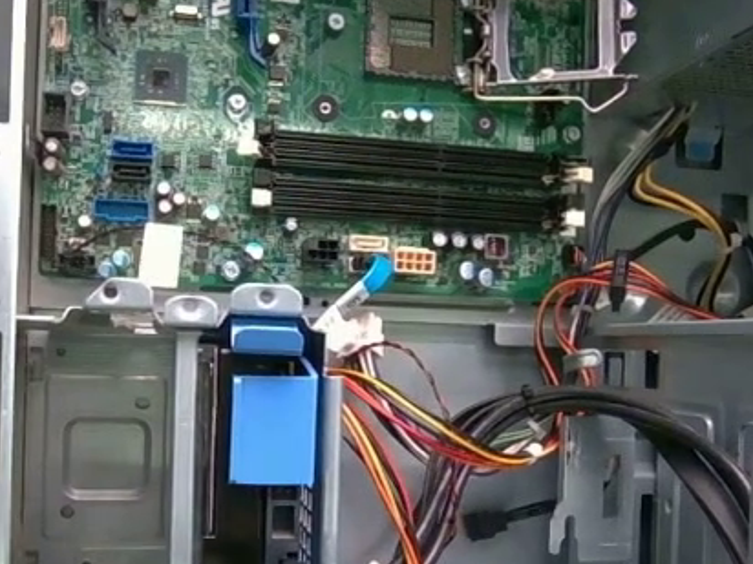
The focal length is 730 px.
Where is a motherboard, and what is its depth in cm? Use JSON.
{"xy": [258, 61], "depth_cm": 30.4}
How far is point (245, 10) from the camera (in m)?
0.307
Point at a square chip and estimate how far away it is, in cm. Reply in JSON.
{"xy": [412, 22], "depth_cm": 32.3}
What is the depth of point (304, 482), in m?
0.173
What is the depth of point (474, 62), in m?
0.325
